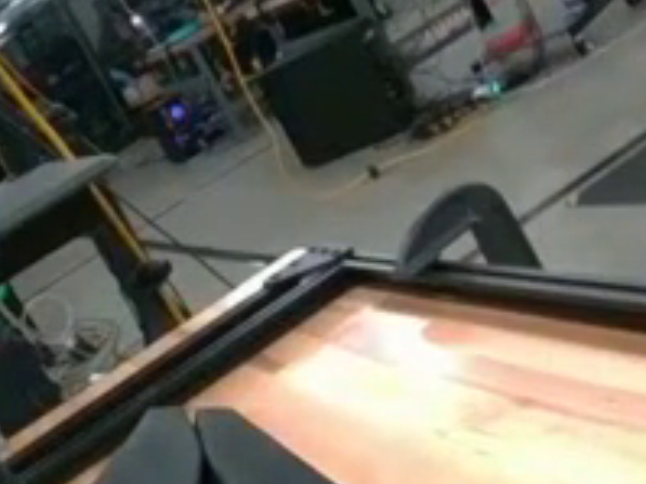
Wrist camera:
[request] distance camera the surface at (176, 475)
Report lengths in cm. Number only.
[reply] 8.6
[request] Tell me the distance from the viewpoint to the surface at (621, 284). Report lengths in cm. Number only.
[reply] 59.1
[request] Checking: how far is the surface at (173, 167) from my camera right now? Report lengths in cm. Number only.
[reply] 559.4
